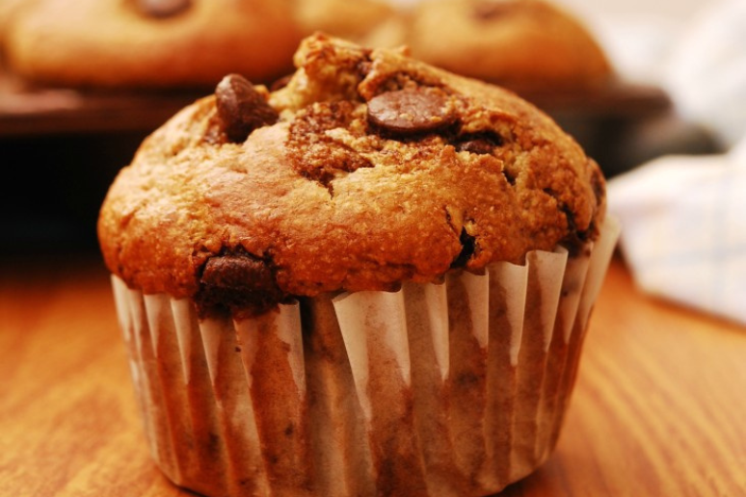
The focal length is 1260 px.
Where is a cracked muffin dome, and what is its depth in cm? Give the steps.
Pixel: (345, 185)
Edge pixels: (102, 212), (588, 158)
Size in pixels = sqrt((588 - 102)^2 + (212 - 158)^2) = 489 px
True size ≈ 6.8 cm
Distance = focal length * true size / size in pixels = 1260 * 6.8 / 489 = 17.5 cm
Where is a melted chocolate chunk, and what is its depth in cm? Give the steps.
Pixel: (411, 112)
Edge pixels: (368, 112), (452, 111)
Size in pixels = sqrt((452 - 368)^2 + (112 - 111)^2) = 84 px
True size ≈ 1.2 cm
Distance = focal length * true size / size in pixels = 1260 * 1.2 / 84 = 18.0 cm
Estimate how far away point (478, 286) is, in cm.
17.2
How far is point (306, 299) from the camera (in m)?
0.170
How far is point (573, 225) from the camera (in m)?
0.182
